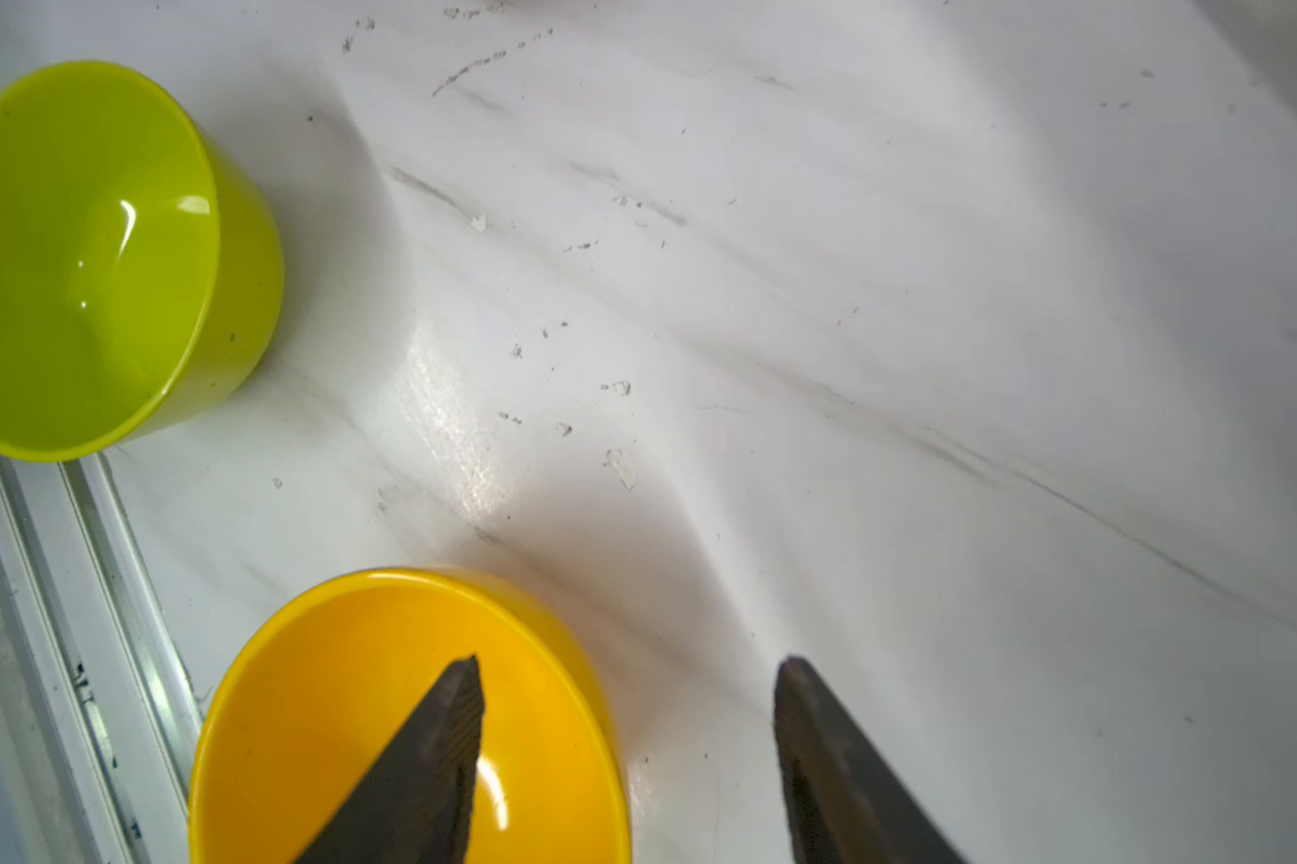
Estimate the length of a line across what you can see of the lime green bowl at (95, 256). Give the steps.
Real size ≈ 11.5 cm
Opposite edges: (18, 82), (149, 431)
Size in pixels = sqrt((149 - 18)^2 + (431 - 82)^2) = 373 px
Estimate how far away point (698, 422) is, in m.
0.19
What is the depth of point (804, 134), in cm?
18.7
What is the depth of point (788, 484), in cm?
18.0
